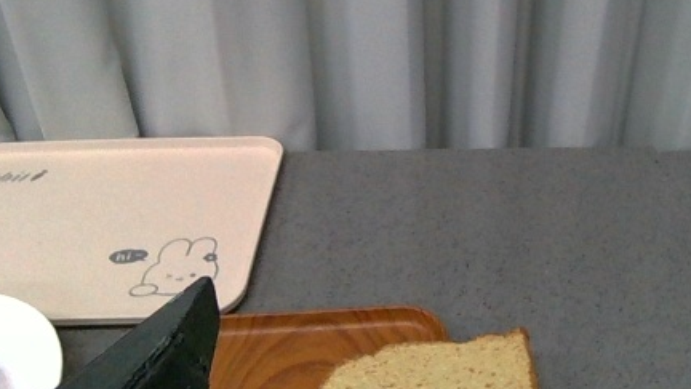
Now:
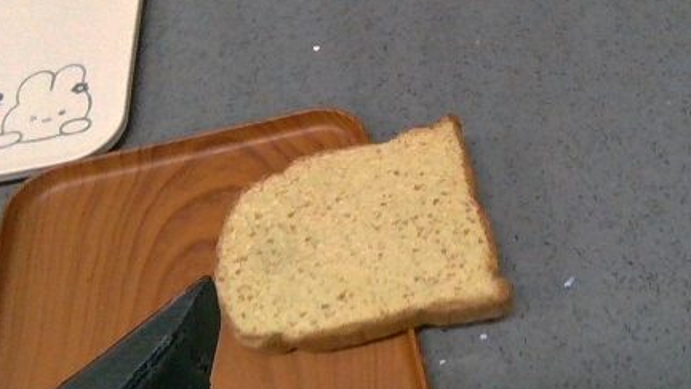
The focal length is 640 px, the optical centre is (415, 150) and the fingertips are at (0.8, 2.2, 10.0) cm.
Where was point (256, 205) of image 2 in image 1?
[348, 379]
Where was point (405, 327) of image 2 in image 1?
out of view
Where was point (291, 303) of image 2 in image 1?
out of view
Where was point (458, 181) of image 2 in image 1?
[524, 385]
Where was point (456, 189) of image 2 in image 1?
out of view
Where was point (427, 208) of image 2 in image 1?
out of view
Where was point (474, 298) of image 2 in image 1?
out of view
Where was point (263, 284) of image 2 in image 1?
out of view
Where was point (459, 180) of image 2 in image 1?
[525, 384]
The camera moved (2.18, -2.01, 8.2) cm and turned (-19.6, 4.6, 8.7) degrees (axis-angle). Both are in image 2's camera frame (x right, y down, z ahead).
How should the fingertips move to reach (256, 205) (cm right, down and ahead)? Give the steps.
In image 1: (348, 379)
Lens distortion: small
Without the rotation = (348, 379) rotated by (19.6, -4.6, -8.7) degrees = (319, 163)
Disparity in x = 319 − 256 = 63 px
Pixels from centre = 319 − 415 = -96 px
Depth = (focal length × move right − pixels from centre × move ahead) ÷ disparity = (640 × 2.18 − (-96) × 8.2) ÷ 63 = (1395.2 − (-787.2)) ÷ 63 = 2182.4 ÷ 63 = 34.6 cm
Right of the camera = (x − centre x) × depth ÷ focal length = (256 − 415) × 34.6 ÷ 640 = -8.6 cm
Down from the camera = (y − centre y) × depth ÷ focal length = (205 − 150) × 34.6 ÷ 640 = 3.0 cm
Offset = (right, down, depth) − fingertips = (-8.6, 3.0, 34.6) − (0.8, 2.2, 10.0) = (-9.4, 0.8, 24.6) cm
Between the fingers? no
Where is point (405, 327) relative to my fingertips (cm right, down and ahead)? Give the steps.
In image 1: out of view, so can't triangulate
Depth by eye ≈ 30.4 cm
Right of the camera = (x − centre x) × depth ÷ focal length = (405 − 415) × 30.4 ÷ 640 = -0.5 cm
Down from the camera = (y − centre y) × depth ÷ focal length = (327 − 150) × 30.4 ÷ 640 = 8.4 cm
Offset = (right, down, depth) − fingertips = (-0.5, 8.4, 30.4) − (0.8, 2.2, 10.0) = (-1.3, 6.2, 20.4) cm
Between the fingers? no
